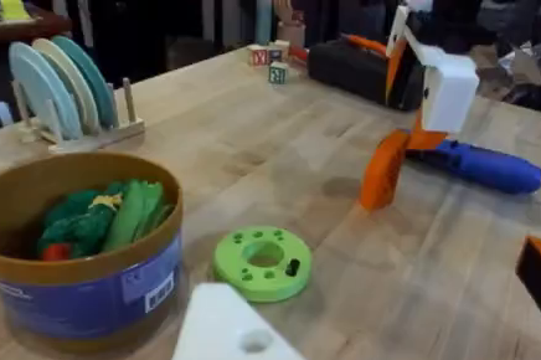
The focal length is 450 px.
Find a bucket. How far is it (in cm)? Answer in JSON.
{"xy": [88, 302], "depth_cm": 26.5}
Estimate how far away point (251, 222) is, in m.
0.475
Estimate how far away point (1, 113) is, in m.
1.350
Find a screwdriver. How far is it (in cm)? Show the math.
Position in the image: (496, 169)
Endpoints: (479, 183), (489, 149)
Apparent size = sqrt((489 - 479)^2 + (183 - 149)^2) = 35 px
True size ≈ 4.4 cm
Distance from the camera = focal length * true size / apparent size = 450 * 4.4 / 35 = 56.6 cm
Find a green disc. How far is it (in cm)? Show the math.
Position in the image: (262, 255)
Endpoints: (214, 264), (310, 264)
Apparent size = 310 - 214 = 96 px
True size ≈ 8.4 cm
Distance from the camera = focal length * true size / apparent size = 450 * 8.4 / 96 = 39.4 cm
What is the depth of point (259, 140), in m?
0.636
